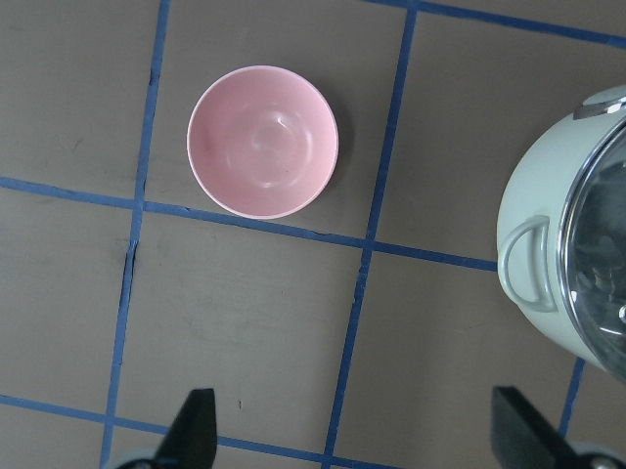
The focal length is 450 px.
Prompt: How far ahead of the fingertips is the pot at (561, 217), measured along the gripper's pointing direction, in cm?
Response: Around 16.8 cm to go.

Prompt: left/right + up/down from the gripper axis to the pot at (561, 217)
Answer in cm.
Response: It's 16.3 cm to the right and 5.3 cm up in the gripper's frame.

